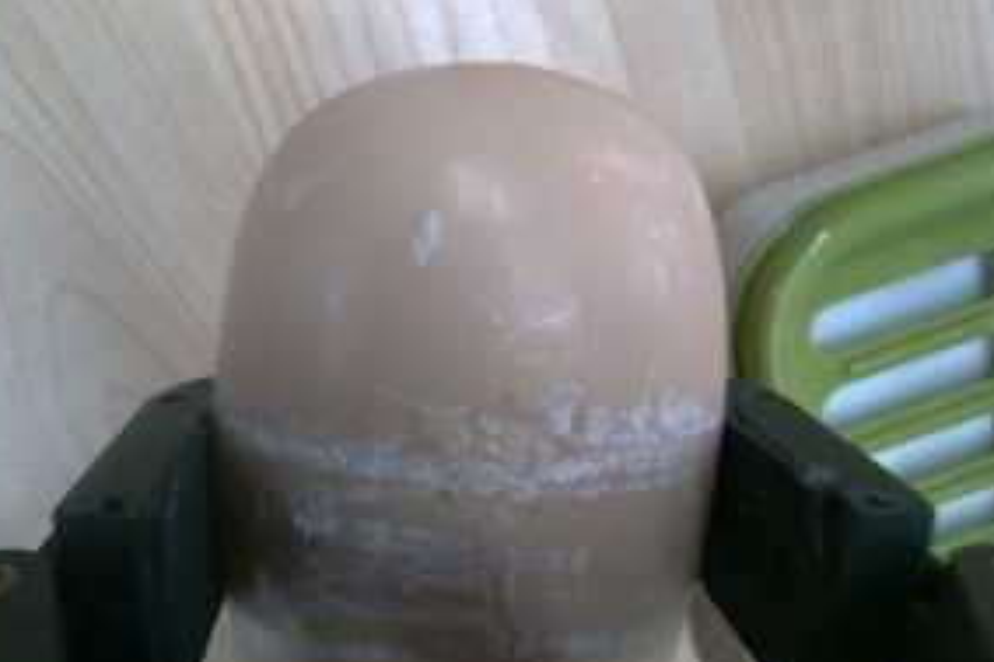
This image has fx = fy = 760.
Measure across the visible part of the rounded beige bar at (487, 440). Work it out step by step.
Actual span ~ 5.5 cm
Edges: (217, 421), (716, 457)
Span in pixels = sqrt((716 - 217)**2 + (457 - 421)**2) = 500 px
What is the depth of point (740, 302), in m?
0.122
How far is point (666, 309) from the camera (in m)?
0.076
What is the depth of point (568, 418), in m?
0.074
